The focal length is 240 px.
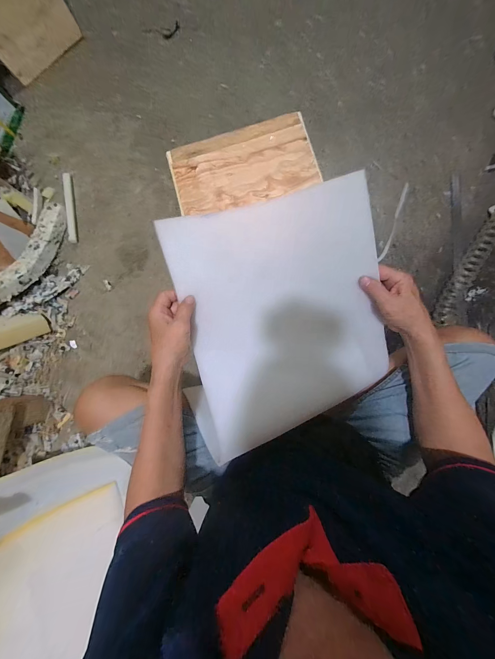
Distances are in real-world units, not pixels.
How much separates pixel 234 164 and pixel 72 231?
68.1cm

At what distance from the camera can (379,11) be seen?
0.87m

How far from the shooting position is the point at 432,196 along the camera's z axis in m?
0.78

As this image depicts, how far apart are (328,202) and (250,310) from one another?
0.733 ft

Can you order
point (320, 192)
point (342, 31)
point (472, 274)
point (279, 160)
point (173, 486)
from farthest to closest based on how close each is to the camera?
point (342, 31)
point (472, 274)
point (279, 160)
point (320, 192)
point (173, 486)

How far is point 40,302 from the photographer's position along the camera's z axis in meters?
0.77

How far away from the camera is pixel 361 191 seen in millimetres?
361

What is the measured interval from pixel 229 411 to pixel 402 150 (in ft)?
3.43

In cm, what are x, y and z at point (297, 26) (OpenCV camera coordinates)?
(18.7, -112.7, 87.2)

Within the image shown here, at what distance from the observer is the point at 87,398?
413 mm

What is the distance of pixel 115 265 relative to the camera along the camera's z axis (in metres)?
0.83

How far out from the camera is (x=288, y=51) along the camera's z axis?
879 mm

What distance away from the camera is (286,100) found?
0.87 m

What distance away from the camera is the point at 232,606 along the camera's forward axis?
0.16 metres

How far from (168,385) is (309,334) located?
26.1cm

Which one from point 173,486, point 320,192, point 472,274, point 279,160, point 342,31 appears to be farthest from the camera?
point 342,31

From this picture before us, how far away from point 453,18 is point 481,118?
0.45 m

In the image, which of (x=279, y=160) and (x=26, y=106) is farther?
(x=26, y=106)

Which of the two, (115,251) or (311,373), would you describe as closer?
(311,373)

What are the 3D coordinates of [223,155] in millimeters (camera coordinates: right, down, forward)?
(-51, -374, 506)

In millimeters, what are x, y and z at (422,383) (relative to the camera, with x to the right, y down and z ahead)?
(271, 84, 364)

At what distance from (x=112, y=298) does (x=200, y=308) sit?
56.4 cm

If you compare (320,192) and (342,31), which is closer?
(320,192)
